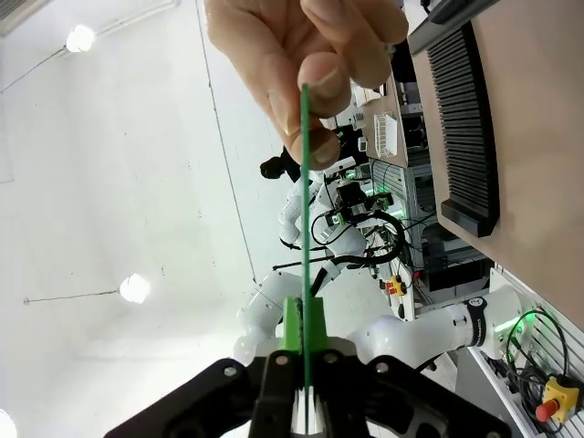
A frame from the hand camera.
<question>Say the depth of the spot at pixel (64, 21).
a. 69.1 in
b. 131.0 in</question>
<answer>b. 131.0 in</answer>
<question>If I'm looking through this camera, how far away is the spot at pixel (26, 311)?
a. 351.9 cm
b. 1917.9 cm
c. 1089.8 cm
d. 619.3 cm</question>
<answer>a. 351.9 cm</answer>
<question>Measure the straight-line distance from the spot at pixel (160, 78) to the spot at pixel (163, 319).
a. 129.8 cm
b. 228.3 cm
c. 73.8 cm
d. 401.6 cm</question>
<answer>d. 401.6 cm</answer>
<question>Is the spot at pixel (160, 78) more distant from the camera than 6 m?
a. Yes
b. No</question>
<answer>b. No</answer>
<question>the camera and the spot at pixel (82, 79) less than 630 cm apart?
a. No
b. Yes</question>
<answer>b. Yes</answer>
